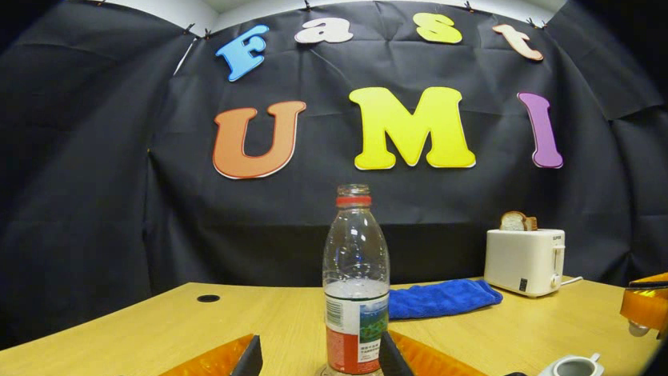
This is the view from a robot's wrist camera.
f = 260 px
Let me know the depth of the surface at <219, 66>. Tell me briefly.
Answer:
The depth is 80.6 centimetres.
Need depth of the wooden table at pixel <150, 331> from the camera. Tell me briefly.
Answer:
Roughly 23.4 centimetres.
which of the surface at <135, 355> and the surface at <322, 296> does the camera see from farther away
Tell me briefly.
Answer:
The surface at <322, 296> is farther.
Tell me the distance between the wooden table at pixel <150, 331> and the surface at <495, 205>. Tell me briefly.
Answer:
Roughly 80.0 centimetres.
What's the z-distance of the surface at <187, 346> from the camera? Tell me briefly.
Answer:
The camera is 21.7 centimetres from the surface at <187, 346>.
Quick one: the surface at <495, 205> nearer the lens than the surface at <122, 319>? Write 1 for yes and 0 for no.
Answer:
0
